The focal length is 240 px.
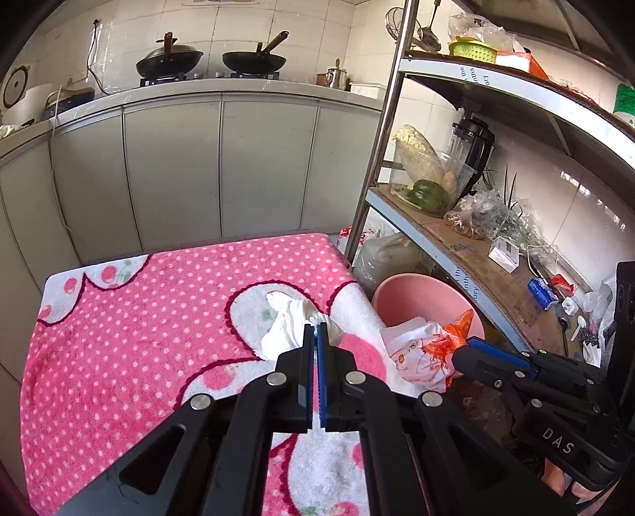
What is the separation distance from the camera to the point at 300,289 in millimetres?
337

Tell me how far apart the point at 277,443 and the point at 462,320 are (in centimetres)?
18.8

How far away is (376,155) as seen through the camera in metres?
0.60

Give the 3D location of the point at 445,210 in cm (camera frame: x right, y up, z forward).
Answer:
(32.5, 15.0, 54.4)

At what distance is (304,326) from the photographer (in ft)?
0.39

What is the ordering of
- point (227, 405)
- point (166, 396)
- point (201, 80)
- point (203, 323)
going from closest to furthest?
point (227, 405) < point (166, 396) < point (203, 323) < point (201, 80)

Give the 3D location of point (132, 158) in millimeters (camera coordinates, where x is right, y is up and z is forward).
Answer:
(-695, 422, 664)

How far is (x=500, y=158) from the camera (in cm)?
57.7

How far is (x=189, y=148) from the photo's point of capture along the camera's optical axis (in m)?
0.76

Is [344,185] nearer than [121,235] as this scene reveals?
No

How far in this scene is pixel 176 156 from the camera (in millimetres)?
755

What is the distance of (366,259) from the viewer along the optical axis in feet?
2.33

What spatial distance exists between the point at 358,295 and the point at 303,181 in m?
0.88

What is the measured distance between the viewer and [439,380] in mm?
146

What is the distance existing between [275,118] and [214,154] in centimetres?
28.0

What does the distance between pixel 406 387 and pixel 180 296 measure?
298 mm

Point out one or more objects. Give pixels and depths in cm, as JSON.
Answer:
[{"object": "crumpled white tissue", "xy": [288, 326], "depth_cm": 14.0}]

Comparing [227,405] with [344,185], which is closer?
[227,405]
